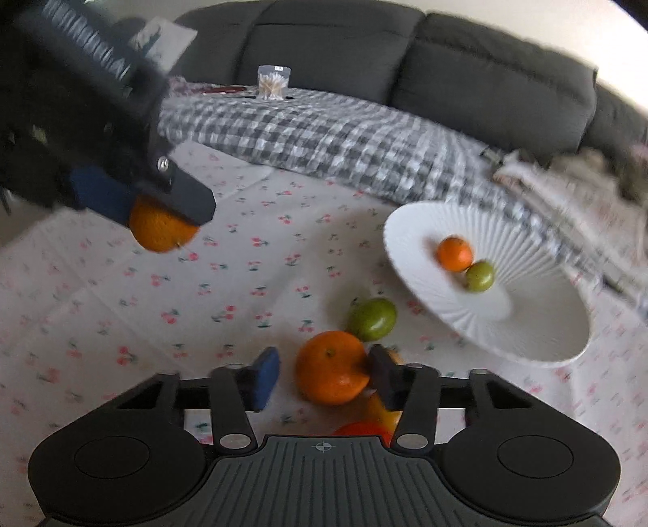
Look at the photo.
Q: How far does the white ribbed plate at (526, 324) lie from the point of view of this shot? Give it in mm. Number only.
A: 222
Q: How far does the green fruit at (479, 276) lie from the point of view of this shot? Give it in mm. Number only.
A: 245
Q: How far does the spot at pixel (101, 226) lie from the point of view of this shot? Give it in mm. Number only.
A: 264
Q: How far does the spot at pixel (438, 258) lie from the point of view of this shot? Give it in mm. Number only.
A: 265
